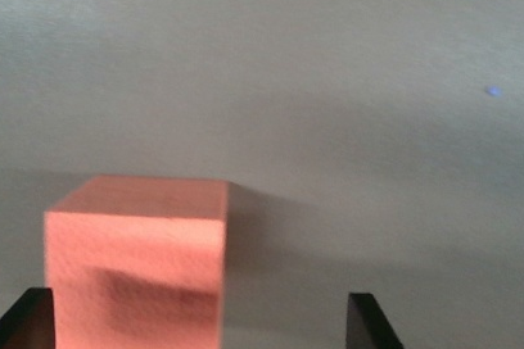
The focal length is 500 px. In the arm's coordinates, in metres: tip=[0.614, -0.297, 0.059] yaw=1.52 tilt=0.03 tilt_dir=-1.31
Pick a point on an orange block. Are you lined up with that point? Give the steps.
Orange block: at (138, 293)
Spot straight below the gripper: (202, 313)
Error right in the picture ≈ -0.021 m
Error up in the picture ≈ 0.008 m
Picture right, in the arm's axes = (cos(yaw), sin(yaw)) = (cos(1.52), sin(1.52)) = (0.051, 0.999)
Picture up, in the arm's axes = (-sin(yaw), cos(yaw)) = (-0.999, 0.051)
Move = error right * picture right + error up * picture up = -0.021 * (0.051, 0.999) + 0.008 * (-0.999, 0.051) = (-0.009, -0.021) m
New position = tip + move = (0.614, -0.297) + (-0.009, -0.021) = (0.605, -0.318) m
Distance to move = sqrt((-0.009)^2 + (-0.021)^2) = 0.023 m
Lined up (within 0.02 m)? 0.023 >= 0.02, so no
